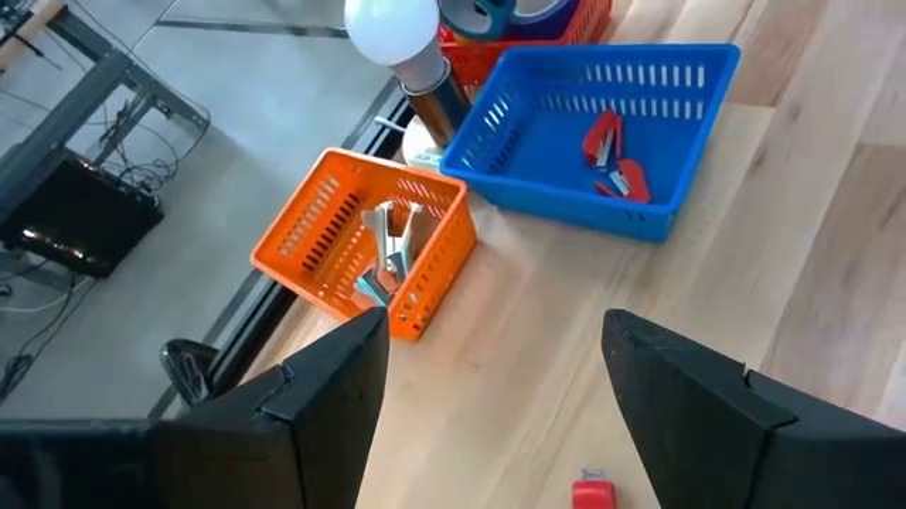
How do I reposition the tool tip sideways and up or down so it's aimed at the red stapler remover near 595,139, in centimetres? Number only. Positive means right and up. (8.3, 2.6)
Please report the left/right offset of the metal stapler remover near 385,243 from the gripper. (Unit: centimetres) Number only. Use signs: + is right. -6.4
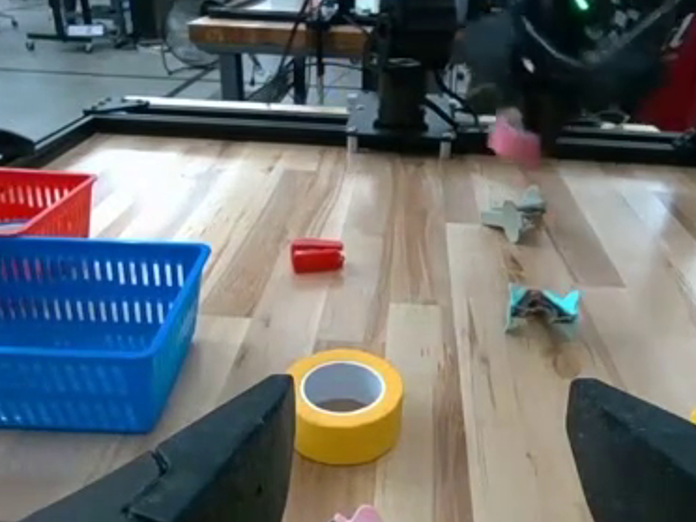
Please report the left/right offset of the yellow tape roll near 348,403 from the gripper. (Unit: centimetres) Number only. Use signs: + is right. -2.7
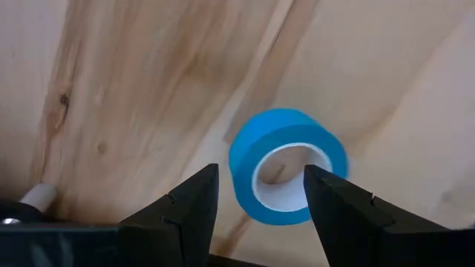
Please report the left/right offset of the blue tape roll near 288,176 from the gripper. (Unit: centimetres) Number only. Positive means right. 2.2
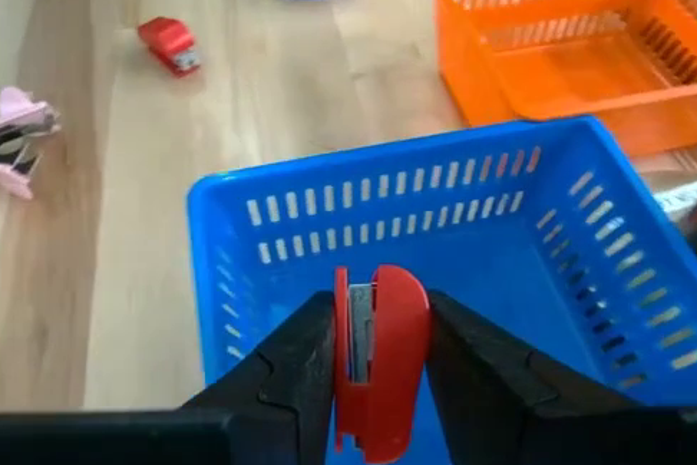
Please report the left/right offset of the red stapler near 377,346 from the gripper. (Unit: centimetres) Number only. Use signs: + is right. -0.3
